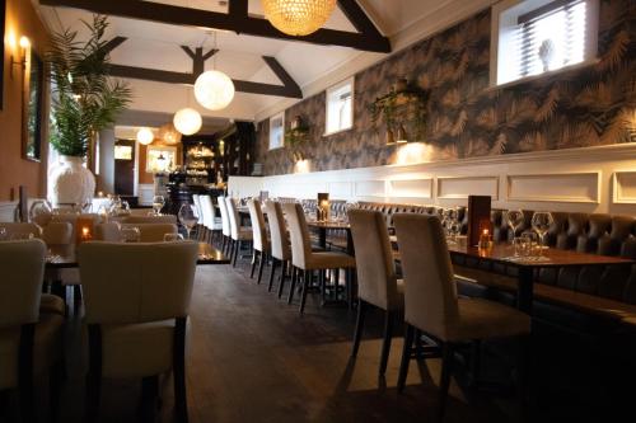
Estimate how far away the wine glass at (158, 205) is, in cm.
453.1
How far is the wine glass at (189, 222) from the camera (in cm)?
311.1
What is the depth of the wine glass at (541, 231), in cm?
291.8
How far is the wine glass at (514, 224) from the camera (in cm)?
367.3
